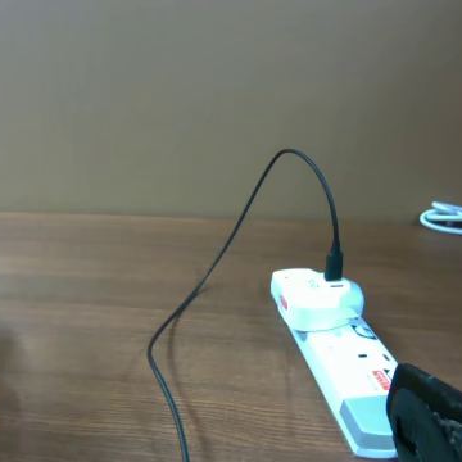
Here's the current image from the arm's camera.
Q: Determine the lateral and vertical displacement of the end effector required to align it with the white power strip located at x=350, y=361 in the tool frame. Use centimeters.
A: Right by 12.7 cm / down by 15.9 cm
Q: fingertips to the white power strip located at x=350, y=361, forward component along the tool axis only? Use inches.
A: 7.2 in
